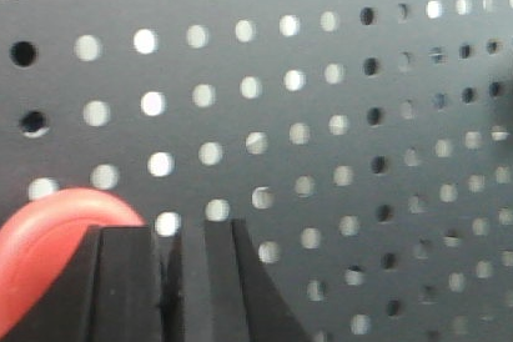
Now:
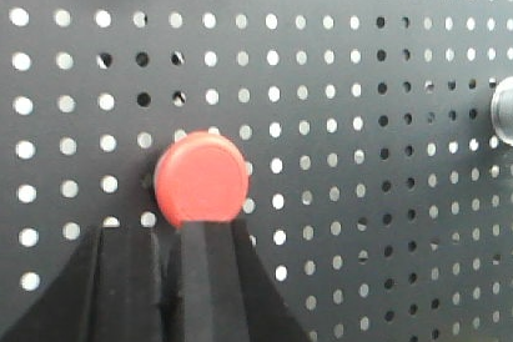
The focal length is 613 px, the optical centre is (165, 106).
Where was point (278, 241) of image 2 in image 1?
hidden
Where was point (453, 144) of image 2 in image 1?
[470, 135]
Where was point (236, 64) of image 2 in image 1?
[135, 52]
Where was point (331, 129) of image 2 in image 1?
[299, 137]
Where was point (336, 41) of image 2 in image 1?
[298, 0]
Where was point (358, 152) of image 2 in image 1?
[342, 167]
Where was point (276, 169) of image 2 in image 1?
[217, 214]
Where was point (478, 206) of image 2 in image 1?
[505, 214]
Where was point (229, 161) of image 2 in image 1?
hidden
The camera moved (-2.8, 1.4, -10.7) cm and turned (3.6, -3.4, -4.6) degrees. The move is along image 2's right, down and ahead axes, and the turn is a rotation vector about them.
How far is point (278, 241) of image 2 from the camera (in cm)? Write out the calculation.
Same point in image 1: hidden, so can't triangulate
Depth by eye: about 27.4 cm
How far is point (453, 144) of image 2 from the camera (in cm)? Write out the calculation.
Same point in image 1: (470, 135)
Lens distortion: small
Corrected for the turn = (470, 135) rotated by (-3.6, 3.4, 4.6) degrees = (514, 202)
Shift in x = 514 - 453 = 61 px
Pixels from centre = 514 - 165 = 349 px
Depth = (focal length * move right - pixels from centre * move ahead) / shift = (613 * (-2.8) - 349 * (-10.7)) / 61 = (-1716.4 - (-3734.3)) / 61 = 2017.9 / 61 = 33.1 cm
